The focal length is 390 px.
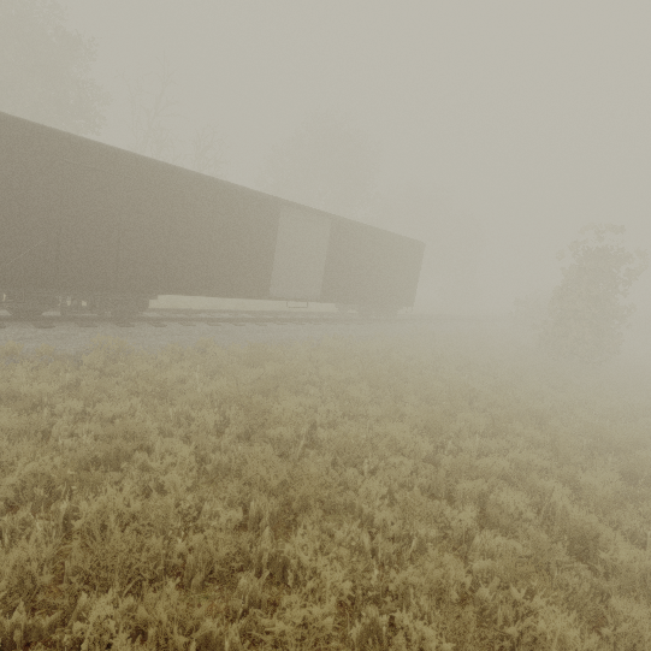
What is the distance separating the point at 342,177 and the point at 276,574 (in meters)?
33.8

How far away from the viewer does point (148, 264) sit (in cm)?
1107

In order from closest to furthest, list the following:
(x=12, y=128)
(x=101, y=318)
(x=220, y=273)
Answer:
(x=12, y=128) → (x=101, y=318) → (x=220, y=273)

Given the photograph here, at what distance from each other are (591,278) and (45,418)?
884 inches

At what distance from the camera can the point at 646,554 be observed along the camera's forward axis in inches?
188

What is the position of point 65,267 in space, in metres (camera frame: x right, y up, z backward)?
(-6.43, 1.44, -9.67)

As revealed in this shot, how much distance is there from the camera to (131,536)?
4.12m

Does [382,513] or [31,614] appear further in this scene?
[382,513]

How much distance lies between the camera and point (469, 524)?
5.16m

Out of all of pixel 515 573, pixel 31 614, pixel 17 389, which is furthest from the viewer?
pixel 17 389

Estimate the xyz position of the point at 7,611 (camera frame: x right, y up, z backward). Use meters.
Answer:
(-2.68, -2.42, -3.34)

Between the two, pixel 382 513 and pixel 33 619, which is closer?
pixel 33 619

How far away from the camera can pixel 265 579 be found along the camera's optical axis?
4.15 metres

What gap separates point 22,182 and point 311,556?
983 centimetres

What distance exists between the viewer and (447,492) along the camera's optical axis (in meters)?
6.37

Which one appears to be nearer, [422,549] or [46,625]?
[46,625]

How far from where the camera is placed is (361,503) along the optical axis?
5.49 m

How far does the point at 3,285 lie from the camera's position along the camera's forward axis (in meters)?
8.89

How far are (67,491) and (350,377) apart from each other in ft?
26.1

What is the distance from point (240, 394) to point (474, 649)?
255 inches

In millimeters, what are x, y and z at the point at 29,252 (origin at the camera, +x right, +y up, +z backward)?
(-6877, 1717, -9096)

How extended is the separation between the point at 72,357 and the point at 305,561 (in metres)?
8.04

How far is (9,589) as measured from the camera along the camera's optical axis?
131 inches
